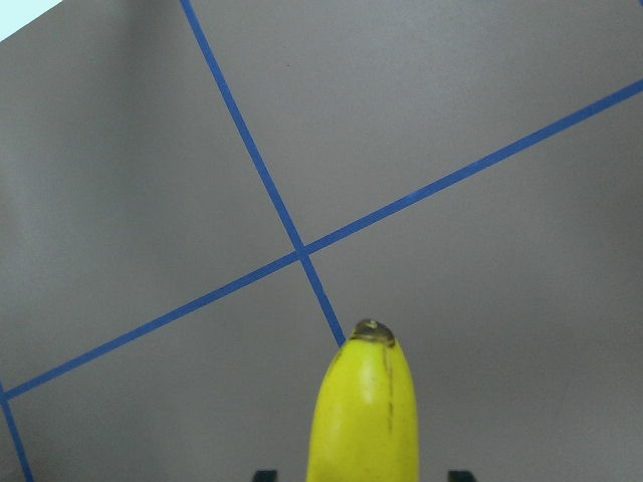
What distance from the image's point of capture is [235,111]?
0.500 meters

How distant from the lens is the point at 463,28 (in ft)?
1.493

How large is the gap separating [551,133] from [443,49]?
0.131 meters

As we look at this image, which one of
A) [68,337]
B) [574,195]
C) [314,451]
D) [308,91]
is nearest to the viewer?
[314,451]

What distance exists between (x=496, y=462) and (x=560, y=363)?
109mm

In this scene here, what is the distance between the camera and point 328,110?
18.85 inches

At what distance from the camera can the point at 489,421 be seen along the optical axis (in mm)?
430

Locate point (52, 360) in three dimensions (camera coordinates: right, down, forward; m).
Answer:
(-0.308, 0.139, 0.529)

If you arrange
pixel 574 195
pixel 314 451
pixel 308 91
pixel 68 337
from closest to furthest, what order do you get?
pixel 314 451 → pixel 574 195 → pixel 308 91 → pixel 68 337

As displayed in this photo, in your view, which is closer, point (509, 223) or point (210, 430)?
point (509, 223)

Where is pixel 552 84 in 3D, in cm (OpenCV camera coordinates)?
(21.7, -14.6, 43.6)

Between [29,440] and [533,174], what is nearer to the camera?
[533,174]

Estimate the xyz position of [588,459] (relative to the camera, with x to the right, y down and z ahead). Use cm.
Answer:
(23.7, 19.6, 41.1)

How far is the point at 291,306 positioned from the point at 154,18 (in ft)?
1.186

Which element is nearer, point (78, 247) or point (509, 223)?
point (509, 223)

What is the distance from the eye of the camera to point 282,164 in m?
0.485

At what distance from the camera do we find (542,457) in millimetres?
419

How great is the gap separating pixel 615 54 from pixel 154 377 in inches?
22.03

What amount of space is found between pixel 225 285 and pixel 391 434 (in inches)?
14.85

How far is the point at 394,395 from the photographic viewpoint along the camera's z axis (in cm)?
13.6

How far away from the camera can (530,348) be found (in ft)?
1.399

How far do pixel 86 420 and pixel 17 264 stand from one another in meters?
0.200

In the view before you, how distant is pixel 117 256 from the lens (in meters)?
0.519
